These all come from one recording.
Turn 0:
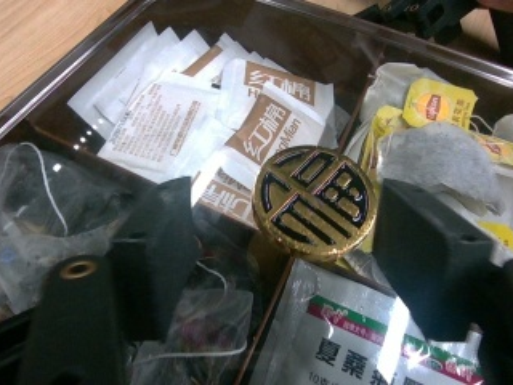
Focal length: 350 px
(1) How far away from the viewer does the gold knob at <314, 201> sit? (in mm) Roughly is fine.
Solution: That's 90 mm.
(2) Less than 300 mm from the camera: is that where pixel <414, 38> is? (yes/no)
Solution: Yes
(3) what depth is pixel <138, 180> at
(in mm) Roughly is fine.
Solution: Roughly 135 mm.
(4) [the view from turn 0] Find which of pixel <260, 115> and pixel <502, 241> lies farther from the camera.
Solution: Pixel <260, 115> is farther.
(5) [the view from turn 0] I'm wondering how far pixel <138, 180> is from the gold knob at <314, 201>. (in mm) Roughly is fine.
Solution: I'd say 76 mm.
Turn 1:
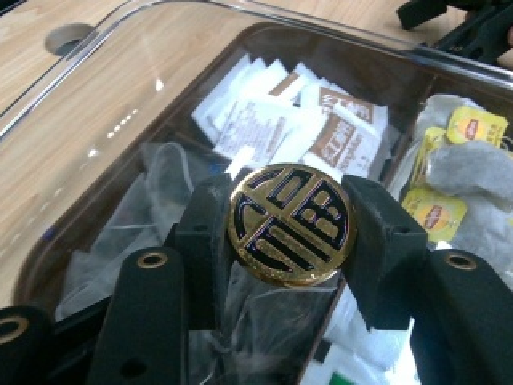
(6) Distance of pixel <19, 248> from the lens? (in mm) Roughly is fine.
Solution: It's 218 mm away.
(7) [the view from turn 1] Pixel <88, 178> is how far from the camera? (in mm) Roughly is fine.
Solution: Approximately 246 mm.
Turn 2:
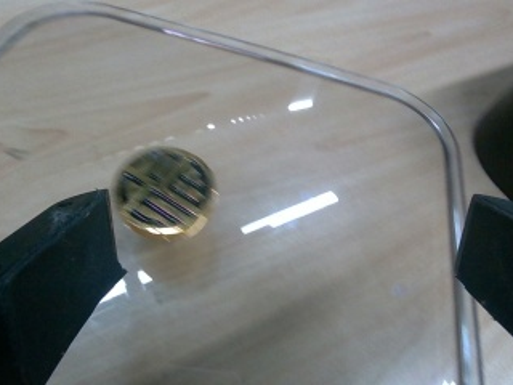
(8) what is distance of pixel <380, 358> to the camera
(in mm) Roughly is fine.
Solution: Pixel <380, 358> sits about 127 mm away.
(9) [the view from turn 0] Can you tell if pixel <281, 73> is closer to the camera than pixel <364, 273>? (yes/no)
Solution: No
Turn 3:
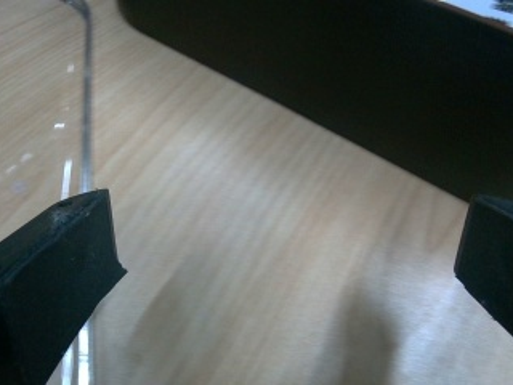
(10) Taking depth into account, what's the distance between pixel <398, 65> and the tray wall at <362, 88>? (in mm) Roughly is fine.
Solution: Roughly 16 mm.
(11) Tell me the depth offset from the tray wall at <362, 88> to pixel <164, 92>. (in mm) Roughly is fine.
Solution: by 32 mm
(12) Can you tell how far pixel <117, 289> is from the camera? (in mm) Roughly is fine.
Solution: About 112 mm.
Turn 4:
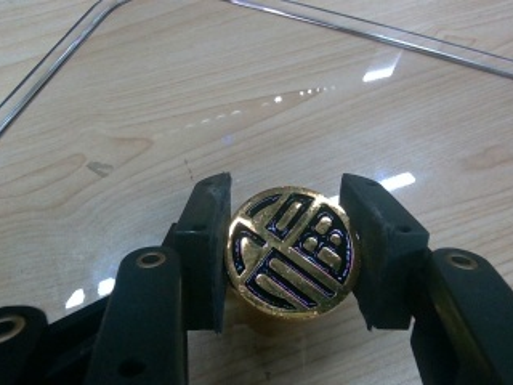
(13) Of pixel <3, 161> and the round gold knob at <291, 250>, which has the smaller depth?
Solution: Closer: the round gold knob at <291, 250>
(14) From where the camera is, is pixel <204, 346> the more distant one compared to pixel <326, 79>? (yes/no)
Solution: No
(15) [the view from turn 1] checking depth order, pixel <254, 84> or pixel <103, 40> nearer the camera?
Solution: Pixel <254, 84> is closer.
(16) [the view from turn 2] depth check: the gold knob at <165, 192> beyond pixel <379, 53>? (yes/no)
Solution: No
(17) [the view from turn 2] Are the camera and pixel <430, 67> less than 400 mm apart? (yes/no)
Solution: Yes
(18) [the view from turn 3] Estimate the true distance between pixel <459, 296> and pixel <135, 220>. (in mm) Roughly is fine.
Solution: Roughly 116 mm.
